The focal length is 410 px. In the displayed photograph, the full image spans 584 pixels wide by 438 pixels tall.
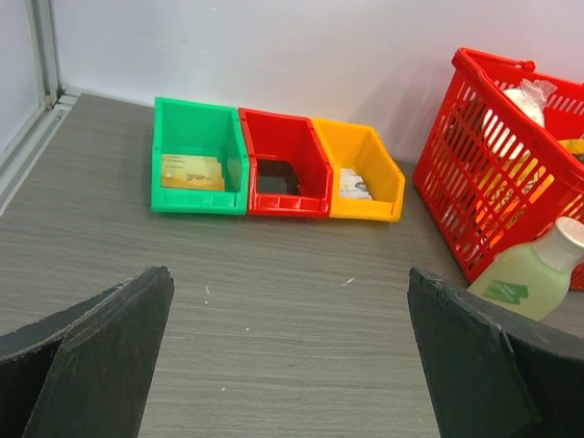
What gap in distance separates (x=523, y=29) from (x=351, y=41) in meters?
0.292

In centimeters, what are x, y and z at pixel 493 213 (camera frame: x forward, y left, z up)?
(54.9, -27.4, 0.7)

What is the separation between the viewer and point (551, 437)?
68 mm

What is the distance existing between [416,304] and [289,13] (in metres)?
0.625

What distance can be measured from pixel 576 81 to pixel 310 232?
0.596 metres

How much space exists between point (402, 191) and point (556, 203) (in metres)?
0.213

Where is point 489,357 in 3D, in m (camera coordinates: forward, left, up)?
(0.087, -0.043, -0.030)

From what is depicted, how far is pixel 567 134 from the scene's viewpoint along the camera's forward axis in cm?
75.9

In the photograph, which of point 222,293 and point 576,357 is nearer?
point 576,357

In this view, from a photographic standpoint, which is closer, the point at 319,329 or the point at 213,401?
the point at 213,401

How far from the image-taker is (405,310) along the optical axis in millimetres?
528

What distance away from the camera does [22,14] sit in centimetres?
57.9

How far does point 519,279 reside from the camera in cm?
47.0

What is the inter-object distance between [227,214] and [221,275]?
0.103 meters

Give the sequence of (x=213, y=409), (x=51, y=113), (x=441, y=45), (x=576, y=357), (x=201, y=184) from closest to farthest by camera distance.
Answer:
1. (x=576, y=357)
2. (x=213, y=409)
3. (x=201, y=184)
4. (x=51, y=113)
5. (x=441, y=45)

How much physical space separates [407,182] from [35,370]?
0.739m

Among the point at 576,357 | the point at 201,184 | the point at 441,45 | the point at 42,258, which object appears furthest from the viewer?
the point at 441,45

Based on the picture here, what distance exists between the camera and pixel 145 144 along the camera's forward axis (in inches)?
24.79

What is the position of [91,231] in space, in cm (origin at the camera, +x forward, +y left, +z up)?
(48.5, 23.8, -1.5)

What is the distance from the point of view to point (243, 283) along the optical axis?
0.490m

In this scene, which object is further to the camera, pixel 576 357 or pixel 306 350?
pixel 306 350

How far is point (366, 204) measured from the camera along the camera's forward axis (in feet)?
1.954

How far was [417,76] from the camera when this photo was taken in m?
0.731
